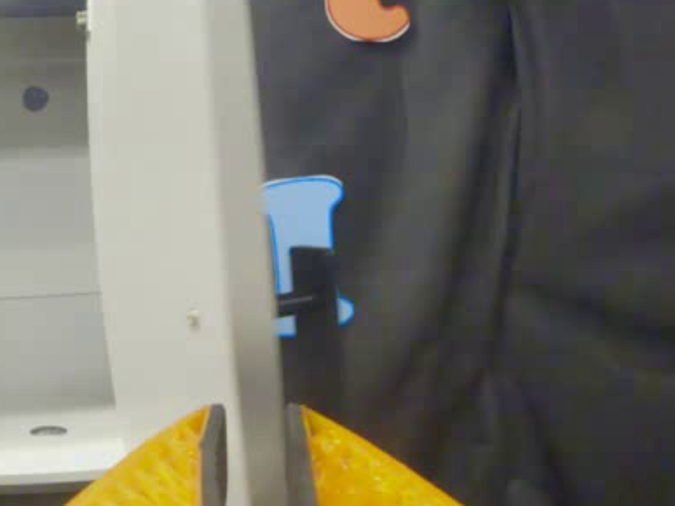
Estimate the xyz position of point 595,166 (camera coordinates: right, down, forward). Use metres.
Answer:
(0.431, -0.148, 0.871)

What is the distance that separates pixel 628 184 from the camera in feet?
2.68

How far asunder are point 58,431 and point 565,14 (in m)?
1.06

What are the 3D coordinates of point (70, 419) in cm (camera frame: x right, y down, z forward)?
(-30.5, 23.7, 60.2)

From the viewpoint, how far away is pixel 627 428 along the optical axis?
832mm

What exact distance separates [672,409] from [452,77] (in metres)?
0.75

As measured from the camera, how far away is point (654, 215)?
2.569 ft

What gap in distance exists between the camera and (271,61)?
0.91 metres

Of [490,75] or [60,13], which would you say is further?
[490,75]

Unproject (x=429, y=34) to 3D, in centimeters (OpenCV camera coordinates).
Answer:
(17.8, -44.5, 95.6)

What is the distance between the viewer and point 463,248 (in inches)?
40.32

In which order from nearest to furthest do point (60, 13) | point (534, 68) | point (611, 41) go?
point (60, 13) < point (611, 41) < point (534, 68)

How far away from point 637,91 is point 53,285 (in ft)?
3.05

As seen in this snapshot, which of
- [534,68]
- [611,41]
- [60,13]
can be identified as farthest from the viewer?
[534,68]

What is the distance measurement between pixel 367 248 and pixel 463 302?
22.1 cm

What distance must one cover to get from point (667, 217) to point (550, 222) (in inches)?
9.32

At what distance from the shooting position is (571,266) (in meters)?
0.93

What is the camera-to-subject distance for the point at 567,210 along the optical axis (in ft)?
3.05

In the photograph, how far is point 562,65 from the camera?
903 mm

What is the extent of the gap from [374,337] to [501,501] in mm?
523

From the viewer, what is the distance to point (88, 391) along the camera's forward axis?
2.346 ft

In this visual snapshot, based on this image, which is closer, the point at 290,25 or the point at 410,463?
the point at 290,25

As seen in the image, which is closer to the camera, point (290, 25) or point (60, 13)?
point (60, 13)
